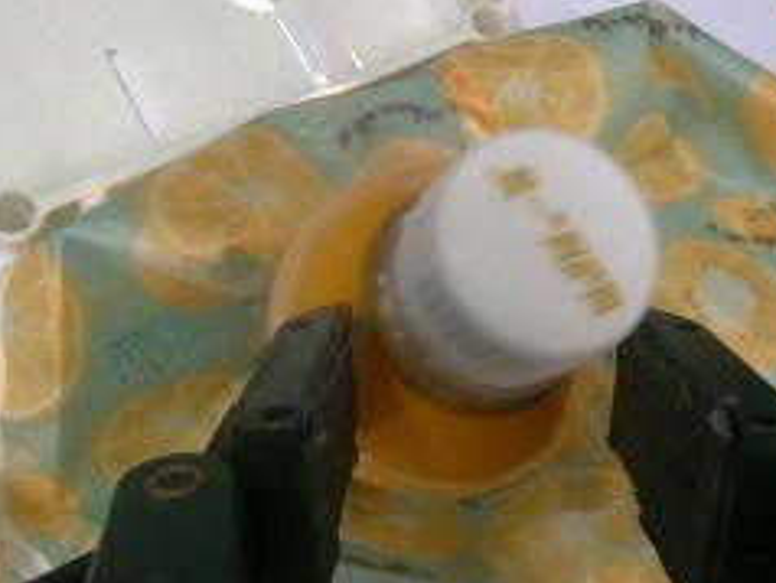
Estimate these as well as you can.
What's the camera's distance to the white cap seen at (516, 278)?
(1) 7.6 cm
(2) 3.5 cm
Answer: (1)
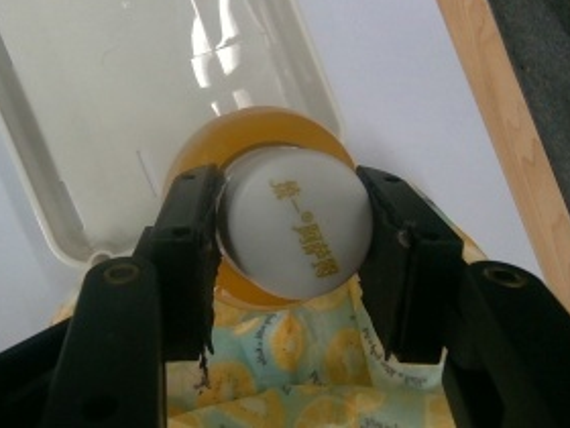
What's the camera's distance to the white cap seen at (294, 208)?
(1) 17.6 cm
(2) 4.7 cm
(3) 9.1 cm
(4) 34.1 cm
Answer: (3)
